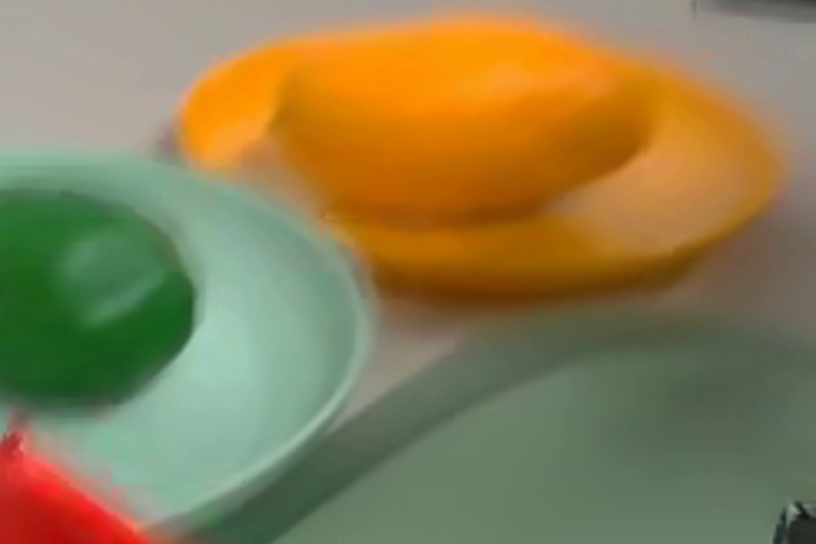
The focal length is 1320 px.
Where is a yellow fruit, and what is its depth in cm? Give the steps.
Pixel: (452, 117)
Opposite edges: (273, 119), (651, 119)
Apparent size = 651 - 273 = 378 px
True size: about 11.2 cm
Depth = focal length * true size / apparent size = 1320 * 11.2 / 378 = 39.1 cm
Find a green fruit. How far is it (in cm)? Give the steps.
Pixel: (54, 296)
Opposite edges: (49, 190), (49, 399)
Apparent size = 399 - 190 = 209 px
True size: about 5.1 cm
Depth = focal length * true size / apparent size = 1320 * 5.1 / 209 = 32.2 cm
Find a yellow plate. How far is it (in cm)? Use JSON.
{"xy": [708, 174], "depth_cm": 41.7}
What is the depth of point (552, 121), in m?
0.374
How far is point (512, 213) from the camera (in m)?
0.385
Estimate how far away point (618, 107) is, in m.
0.381
